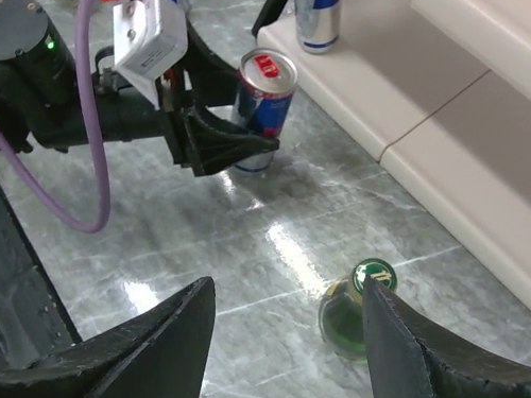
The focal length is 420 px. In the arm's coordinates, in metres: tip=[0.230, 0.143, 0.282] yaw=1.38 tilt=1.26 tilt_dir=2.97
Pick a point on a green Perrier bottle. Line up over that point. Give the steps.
Green Perrier bottle: at (341, 326)
Spot straight below the gripper: (314, 360)
Offset right in the image ≈ 0.024 m
Offset up in the image ≈ 0.014 m
Image right, in the arm's axes = (cos(yaw), sin(yaw)) = (cos(1.38), sin(1.38)) = (0.190, 0.982)
Image up, in the arm's axes = (-sin(yaw), cos(yaw)) = (-0.982, 0.190)
Move = offset right × image right + offset up × image up = 0.024 × (0.190, 0.982) + 0.014 × (-0.982, 0.190) = (-0.009, 0.026) m
Target = tip + move = (0.230, 0.143) + (-0.009, 0.026) = (0.221, 0.169) m
Distance to move = √((-0.009)² + 0.026²) = 0.028 m
Lined up before moving (within 0.02 m)? 0.028 ≥ 0.02, so no
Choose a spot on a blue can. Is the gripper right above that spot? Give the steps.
Blue can: at (318, 0)
Spot straight below the gripper: (314, 360)
Offset right in the image ≈ 0.010 m
Offset up in the image ≈ 0.354 m
Image right, in the arm's axes = (cos(yaw), sin(yaw)) = (cos(1.38), sin(1.38)) = (0.190, 0.982)
Image up, in the arm's axes = (-sin(yaw), cos(yaw)) = (-0.982, 0.190)
Move = offset right × image right + offset up × image up = 0.010 × (0.190, 0.982) + 0.354 × (-0.982, 0.190) = (-0.346, 0.077) m
Target = tip + move = (0.230, 0.143) + (-0.346, 0.077) = (-0.116, 0.220) m
Distance to move = √((-0.346)² + 0.077²) = 0.354 m
Lined up (within 0.02 m)? 0.354 ≥ 0.02, so no
